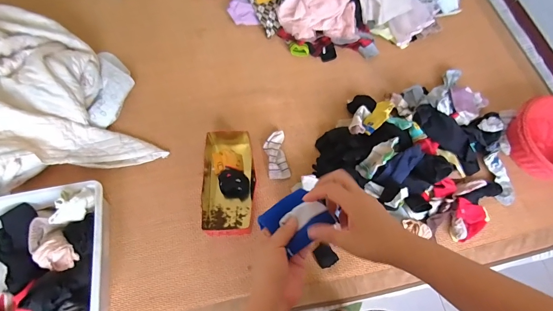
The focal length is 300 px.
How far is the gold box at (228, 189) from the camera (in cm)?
86.6
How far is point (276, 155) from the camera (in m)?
0.913
